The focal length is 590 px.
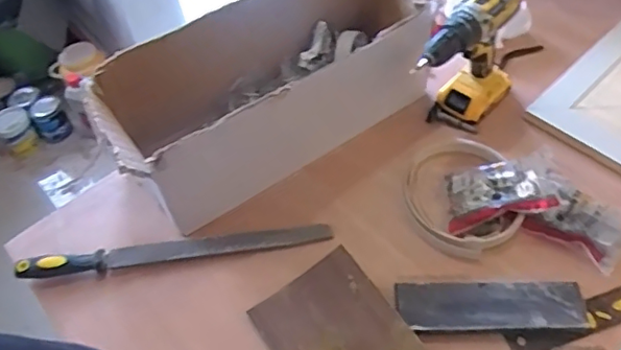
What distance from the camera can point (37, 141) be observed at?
6.501ft

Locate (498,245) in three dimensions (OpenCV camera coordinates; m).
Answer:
(0.243, 0.089, 0.775)

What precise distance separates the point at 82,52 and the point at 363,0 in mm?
1277

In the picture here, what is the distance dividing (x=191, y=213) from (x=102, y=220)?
0.166 m

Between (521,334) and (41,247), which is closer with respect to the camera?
(521,334)

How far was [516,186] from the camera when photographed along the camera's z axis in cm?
77.7

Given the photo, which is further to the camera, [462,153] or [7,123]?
[7,123]

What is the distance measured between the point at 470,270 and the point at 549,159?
0.189 m

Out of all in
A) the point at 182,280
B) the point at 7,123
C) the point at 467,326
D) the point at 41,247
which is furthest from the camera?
the point at 7,123

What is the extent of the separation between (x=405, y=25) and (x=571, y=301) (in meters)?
0.405

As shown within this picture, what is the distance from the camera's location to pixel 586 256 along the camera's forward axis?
75.0cm

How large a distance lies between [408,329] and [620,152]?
46.3cm

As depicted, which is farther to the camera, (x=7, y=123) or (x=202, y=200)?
(x=7, y=123)

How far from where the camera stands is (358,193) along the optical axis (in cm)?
86.2

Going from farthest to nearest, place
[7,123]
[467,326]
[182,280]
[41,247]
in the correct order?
1. [7,123]
2. [41,247]
3. [182,280]
4. [467,326]

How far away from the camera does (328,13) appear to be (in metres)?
0.915

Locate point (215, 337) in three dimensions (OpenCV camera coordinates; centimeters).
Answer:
(-11.5, 19.5, 73.6)

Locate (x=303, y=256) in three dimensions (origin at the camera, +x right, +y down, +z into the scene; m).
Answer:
(-0.009, 0.105, 0.787)

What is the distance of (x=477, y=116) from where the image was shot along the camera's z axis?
89.4 cm

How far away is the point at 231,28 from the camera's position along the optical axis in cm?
87.5

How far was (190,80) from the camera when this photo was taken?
893mm

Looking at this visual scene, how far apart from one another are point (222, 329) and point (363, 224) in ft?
0.759

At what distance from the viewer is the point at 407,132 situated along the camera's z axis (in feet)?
3.001
